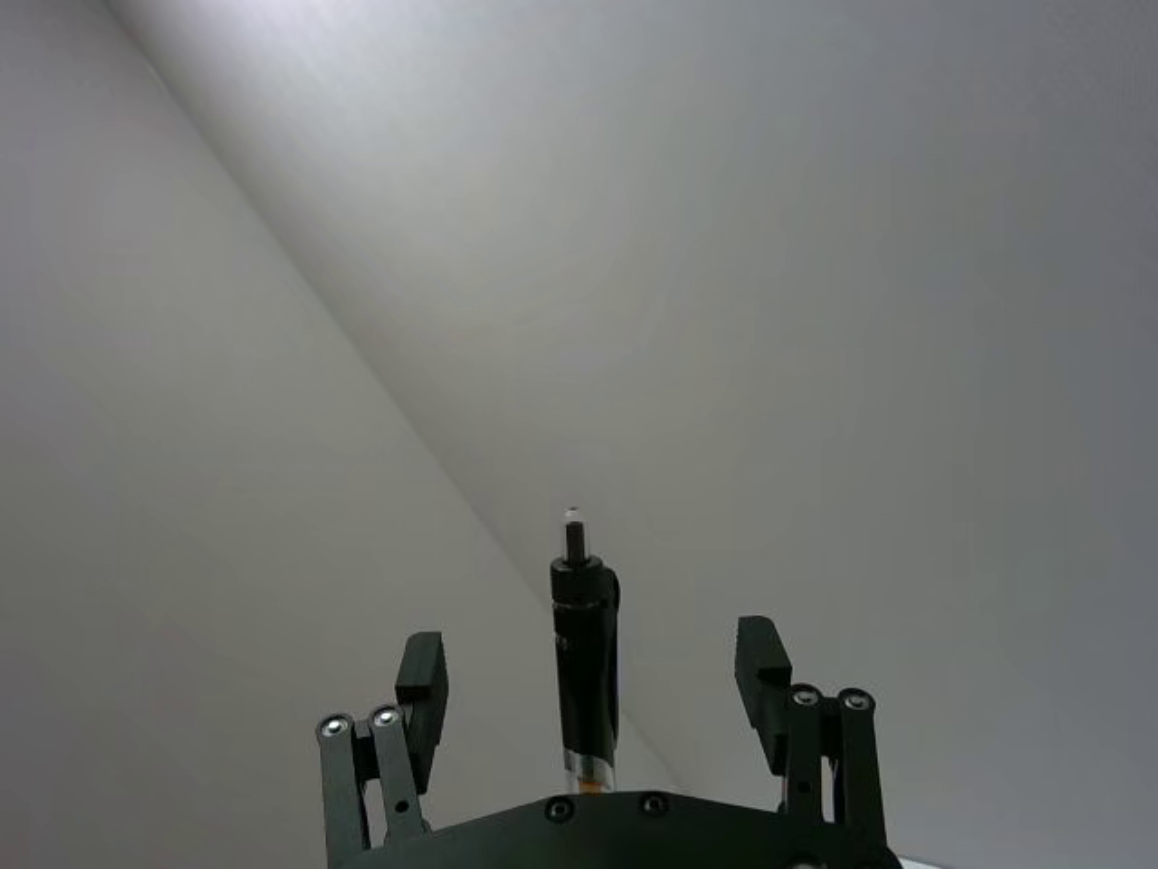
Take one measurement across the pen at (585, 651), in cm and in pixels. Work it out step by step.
Actual span ≈ 1.4 cm
Edge pixels: (556, 651), (617, 651)
Span in the image = 617 - 556 = 61 px
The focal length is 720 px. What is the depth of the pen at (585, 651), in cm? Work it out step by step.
Depth = focal length · actual span / span in the image = 720 · 1.4 / 61 = 16.5 cm
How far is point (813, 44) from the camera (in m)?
0.341
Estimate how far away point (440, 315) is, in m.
0.711
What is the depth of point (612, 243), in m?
0.496
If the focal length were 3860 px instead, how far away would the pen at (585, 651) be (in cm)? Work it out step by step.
Depth = focal length · actual span / span in the image = 3860 · 1.4 / 61 = 88.6 cm
